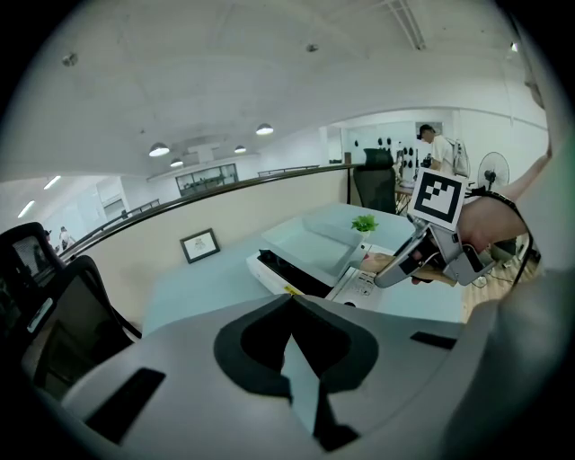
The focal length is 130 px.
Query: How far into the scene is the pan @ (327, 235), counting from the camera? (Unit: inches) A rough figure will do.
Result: About 15 inches from the camera.
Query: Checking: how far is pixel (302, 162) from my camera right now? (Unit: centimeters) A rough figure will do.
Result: 500 centimeters.
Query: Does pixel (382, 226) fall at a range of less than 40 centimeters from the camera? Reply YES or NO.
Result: NO
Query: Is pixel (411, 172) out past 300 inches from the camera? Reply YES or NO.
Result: NO
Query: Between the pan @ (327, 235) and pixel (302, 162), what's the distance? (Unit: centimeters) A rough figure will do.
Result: It's about 533 centimeters.
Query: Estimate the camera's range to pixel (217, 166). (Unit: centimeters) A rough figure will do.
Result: The depth is 578 centimeters.
